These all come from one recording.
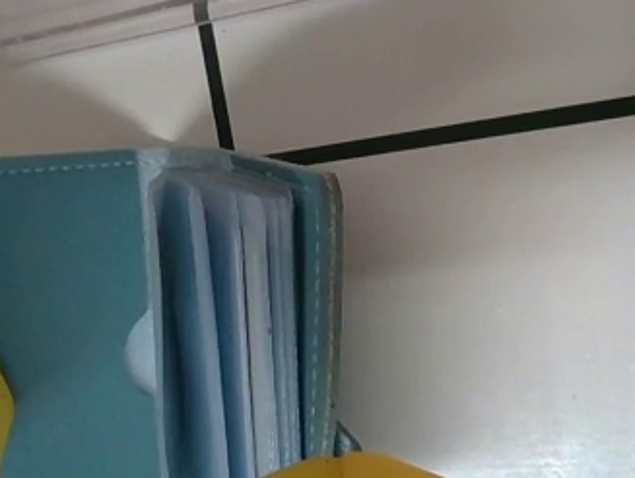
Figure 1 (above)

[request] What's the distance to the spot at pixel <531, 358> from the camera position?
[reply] 16.9 centimetres
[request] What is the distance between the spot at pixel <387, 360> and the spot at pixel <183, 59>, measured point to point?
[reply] 8.8 centimetres
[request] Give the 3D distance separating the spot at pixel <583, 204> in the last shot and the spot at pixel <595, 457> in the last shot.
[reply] 5.6 centimetres
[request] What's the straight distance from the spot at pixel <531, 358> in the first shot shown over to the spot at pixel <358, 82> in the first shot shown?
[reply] 7.2 centimetres
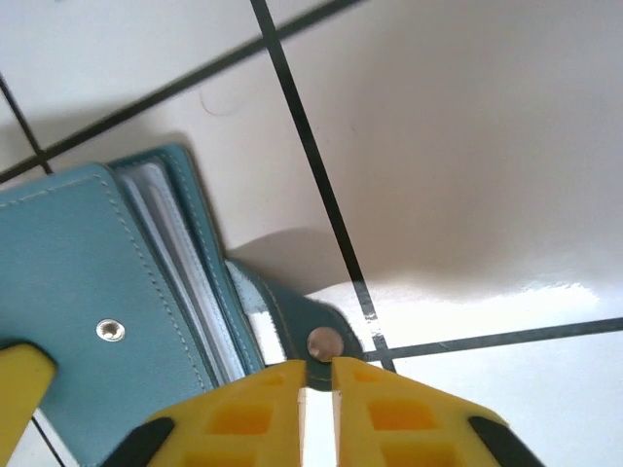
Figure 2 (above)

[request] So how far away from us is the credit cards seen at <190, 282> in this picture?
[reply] 12.5 centimetres
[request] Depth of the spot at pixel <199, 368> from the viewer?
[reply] 12.9 centimetres
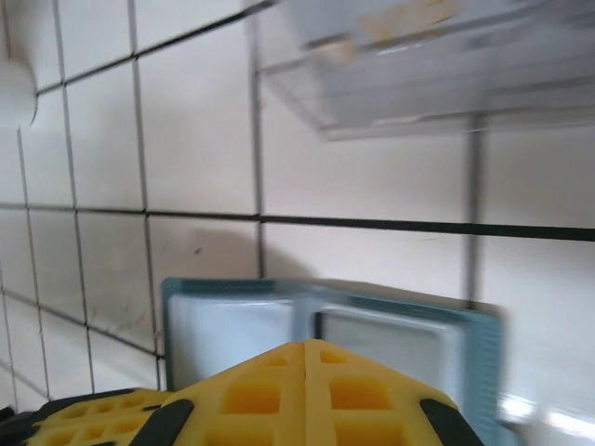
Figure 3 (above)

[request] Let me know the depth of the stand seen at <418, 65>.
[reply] 11.4 centimetres
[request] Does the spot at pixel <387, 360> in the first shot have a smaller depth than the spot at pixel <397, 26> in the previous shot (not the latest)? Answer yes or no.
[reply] no
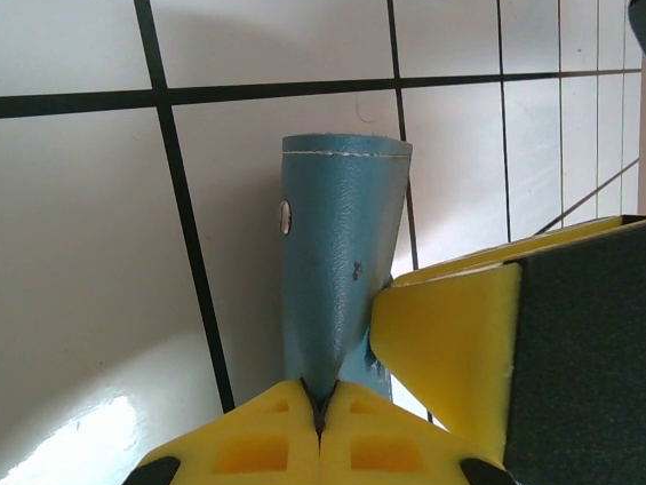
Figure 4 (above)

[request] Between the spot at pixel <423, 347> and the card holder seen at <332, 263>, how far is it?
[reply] 2.5 centimetres
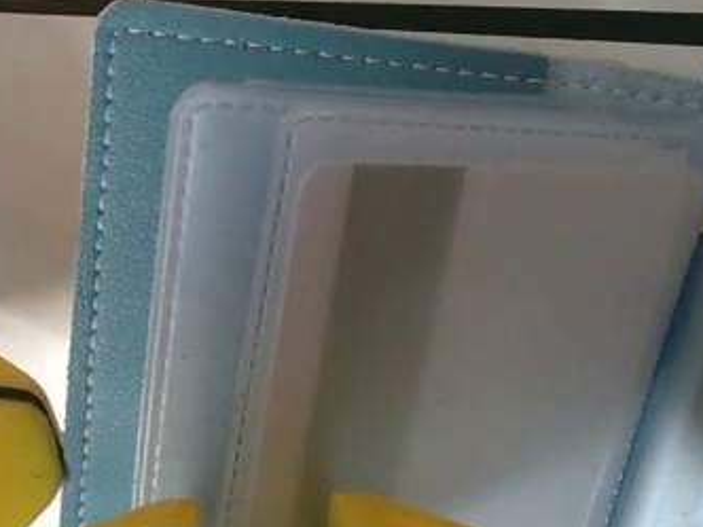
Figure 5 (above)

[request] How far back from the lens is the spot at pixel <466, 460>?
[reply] 9.5 centimetres
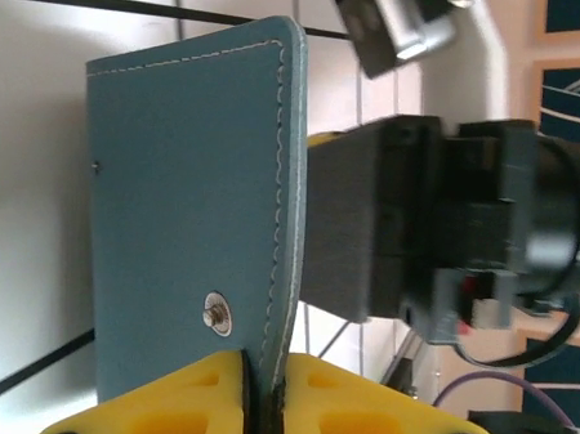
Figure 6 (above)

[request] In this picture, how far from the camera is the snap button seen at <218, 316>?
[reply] 9.8 centimetres
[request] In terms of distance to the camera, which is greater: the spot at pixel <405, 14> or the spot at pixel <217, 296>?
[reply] the spot at pixel <405, 14>
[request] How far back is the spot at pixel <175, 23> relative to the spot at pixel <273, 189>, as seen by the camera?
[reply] 9.2 centimetres
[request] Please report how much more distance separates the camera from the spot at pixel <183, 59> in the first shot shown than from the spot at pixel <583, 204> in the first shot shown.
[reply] 2.7 centimetres
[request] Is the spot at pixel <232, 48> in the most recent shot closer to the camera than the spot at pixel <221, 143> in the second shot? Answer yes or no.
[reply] yes
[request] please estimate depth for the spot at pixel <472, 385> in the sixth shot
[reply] 74.9 centimetres
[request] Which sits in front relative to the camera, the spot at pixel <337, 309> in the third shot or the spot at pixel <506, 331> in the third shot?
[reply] the spot at pixel <506, 331> in the third shot
